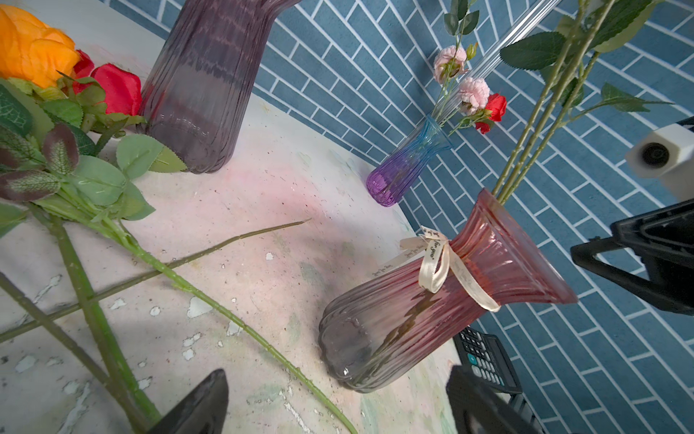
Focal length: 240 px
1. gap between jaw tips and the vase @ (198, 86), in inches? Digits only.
10.9
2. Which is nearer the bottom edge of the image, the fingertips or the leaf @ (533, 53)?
the fingertips
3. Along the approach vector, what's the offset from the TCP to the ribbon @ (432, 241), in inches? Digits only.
4.1
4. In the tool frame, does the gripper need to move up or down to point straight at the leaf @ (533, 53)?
up
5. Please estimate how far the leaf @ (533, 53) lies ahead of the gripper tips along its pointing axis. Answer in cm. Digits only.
18.5
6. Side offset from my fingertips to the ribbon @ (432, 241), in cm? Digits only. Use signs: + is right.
7.5
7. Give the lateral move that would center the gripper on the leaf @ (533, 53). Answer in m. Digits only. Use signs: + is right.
0.168
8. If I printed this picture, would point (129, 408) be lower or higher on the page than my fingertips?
lower
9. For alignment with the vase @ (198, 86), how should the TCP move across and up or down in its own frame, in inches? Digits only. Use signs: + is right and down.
(-5.3, -4.1)
